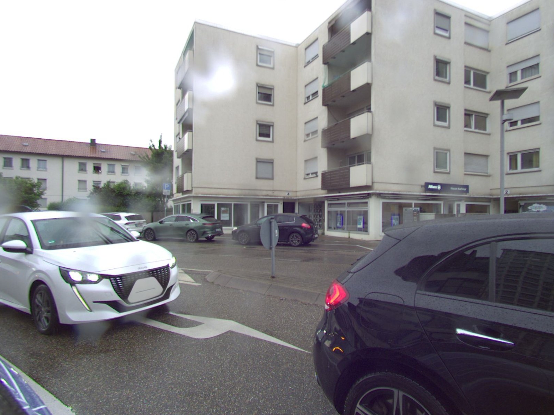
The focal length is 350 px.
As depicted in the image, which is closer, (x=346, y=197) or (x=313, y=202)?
(x=346, y=197)

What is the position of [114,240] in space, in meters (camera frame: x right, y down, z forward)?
(-2.22, 0.45, 4.78)

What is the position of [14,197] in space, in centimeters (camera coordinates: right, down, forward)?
(-2404, -85, 3228)

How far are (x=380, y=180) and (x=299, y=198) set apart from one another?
26.2 ft

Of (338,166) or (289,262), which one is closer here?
(289,262)

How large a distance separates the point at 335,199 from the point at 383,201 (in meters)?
3.84

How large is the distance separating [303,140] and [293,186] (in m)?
3.45

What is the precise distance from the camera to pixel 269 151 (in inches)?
1026

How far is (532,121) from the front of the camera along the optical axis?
24960 mm

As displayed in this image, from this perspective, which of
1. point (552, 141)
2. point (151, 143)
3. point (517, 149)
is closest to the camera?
point (552, 141)

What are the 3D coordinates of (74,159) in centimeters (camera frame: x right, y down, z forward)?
(-2947, -686, 5118)

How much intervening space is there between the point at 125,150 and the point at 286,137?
40601mm

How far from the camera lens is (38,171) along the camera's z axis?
4921cm

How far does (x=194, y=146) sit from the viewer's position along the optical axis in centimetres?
2373

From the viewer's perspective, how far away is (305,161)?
25987 millimetres

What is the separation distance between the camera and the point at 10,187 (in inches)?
1268

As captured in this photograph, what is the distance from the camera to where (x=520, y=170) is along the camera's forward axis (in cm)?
2125

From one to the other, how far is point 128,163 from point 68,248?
5452cm

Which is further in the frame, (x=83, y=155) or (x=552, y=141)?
(x=83, y=155)

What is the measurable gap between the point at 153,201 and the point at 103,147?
24.4 metres

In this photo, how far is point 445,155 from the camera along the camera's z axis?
20986mm

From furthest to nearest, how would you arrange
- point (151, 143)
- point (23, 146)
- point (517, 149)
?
point (23, 146) → point (151, 143) → point (517, 149)

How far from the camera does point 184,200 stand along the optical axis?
26.6 m
